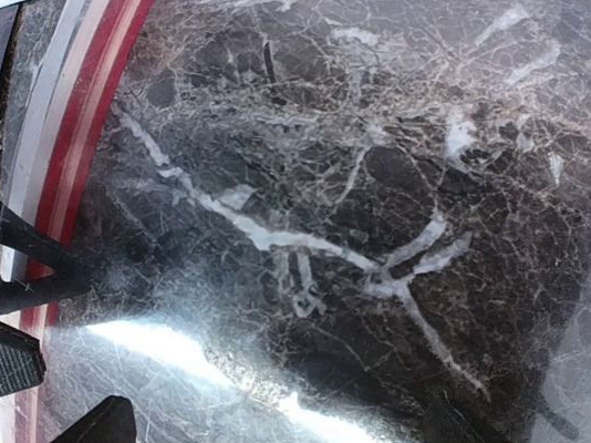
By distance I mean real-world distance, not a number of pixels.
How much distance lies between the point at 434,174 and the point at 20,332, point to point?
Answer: 12.9cm.
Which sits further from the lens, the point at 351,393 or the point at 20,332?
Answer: The point at 351,393.
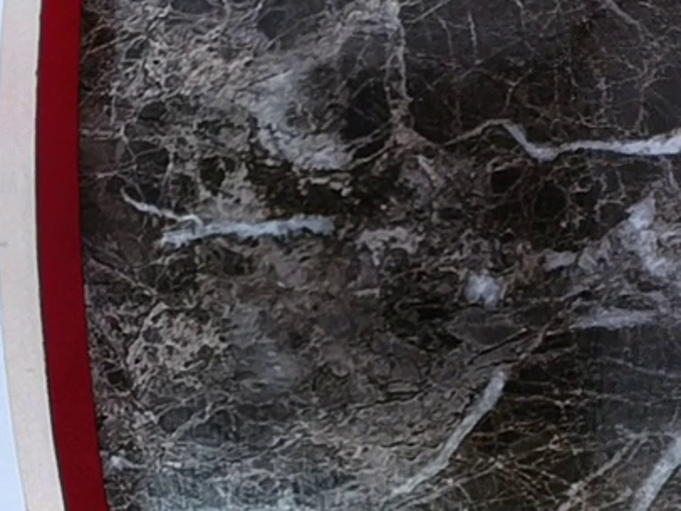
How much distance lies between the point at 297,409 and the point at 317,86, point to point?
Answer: 8.2cm.
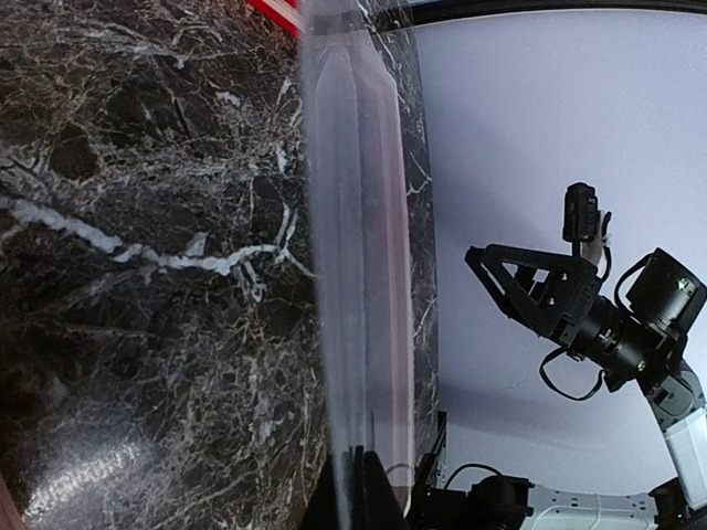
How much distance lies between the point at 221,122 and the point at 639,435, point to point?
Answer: 77.0cm.
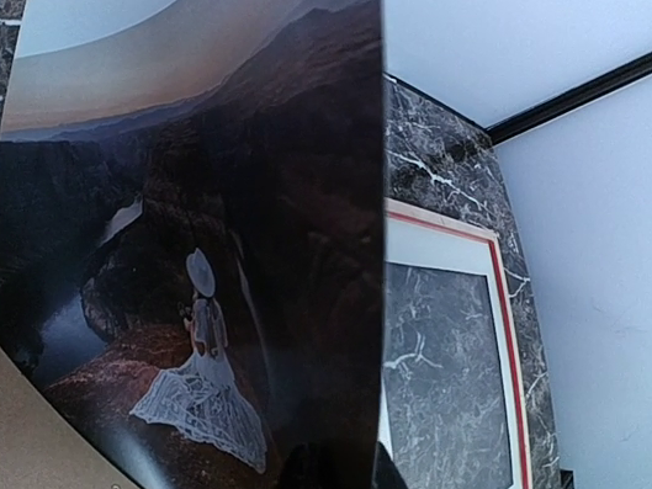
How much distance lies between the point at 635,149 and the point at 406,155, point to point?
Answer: 49.5cm.
